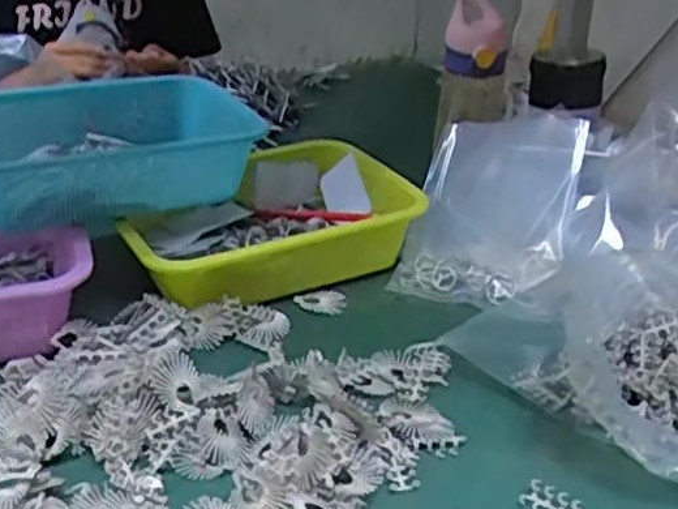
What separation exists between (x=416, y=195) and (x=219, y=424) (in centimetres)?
31.0

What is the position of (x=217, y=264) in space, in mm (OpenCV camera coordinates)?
(-97, 8, 645)

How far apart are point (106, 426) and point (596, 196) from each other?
0.471 m

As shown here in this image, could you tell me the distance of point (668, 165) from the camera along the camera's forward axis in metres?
0.767

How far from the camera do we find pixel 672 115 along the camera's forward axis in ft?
2.358

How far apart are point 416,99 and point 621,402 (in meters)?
0.737

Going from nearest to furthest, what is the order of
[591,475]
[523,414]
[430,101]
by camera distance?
[591,475]
[523,414]
[430,101]

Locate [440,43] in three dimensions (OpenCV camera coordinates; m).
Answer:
(0.250, -0.523, 2.035)

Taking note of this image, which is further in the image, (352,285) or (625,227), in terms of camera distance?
(625,227)

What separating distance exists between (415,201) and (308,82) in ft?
1.803

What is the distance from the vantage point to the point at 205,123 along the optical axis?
76.1cm

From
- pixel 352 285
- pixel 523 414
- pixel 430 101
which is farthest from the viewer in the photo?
pixel 430 101

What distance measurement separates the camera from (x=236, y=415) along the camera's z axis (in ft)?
1.784

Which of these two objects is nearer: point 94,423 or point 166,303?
point 94,423

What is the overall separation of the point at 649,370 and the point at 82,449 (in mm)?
390

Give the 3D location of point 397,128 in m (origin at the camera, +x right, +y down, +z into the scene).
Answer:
(0.091, -0.197, 1.279)

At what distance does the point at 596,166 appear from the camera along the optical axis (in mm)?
774

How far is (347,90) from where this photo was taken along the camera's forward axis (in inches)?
51.37

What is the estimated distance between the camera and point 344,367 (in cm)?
60.7

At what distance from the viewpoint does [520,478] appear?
0.526 metres

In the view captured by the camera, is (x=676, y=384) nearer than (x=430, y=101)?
Yes

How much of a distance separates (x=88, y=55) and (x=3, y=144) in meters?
0.368

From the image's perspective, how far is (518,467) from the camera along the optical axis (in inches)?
21.06
